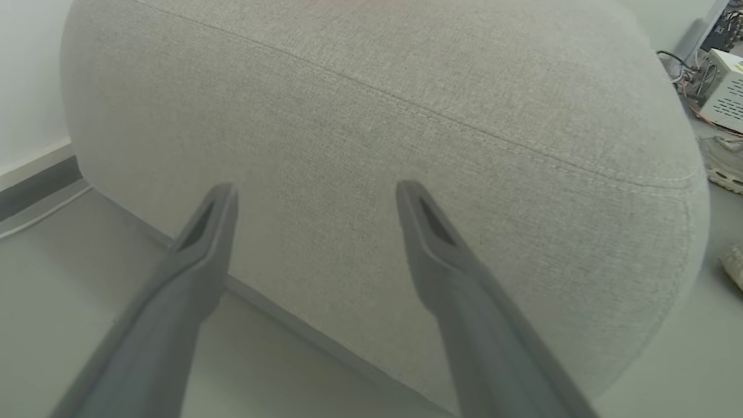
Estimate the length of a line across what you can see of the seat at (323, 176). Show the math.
Actual span ~ 52.1 cm
Edges: (93, 188), (701, 158)
Apparent span = sqrt((701 - 93)**2 + (188 - 158)**2) = 609 px
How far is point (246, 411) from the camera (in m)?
0.400
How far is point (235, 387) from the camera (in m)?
0.417
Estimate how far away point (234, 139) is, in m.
0.296
